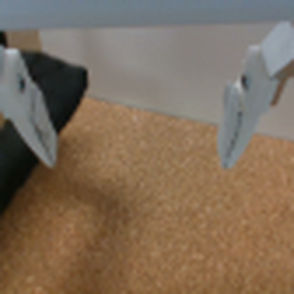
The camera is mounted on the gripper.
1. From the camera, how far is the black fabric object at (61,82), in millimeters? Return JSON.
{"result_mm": 249}
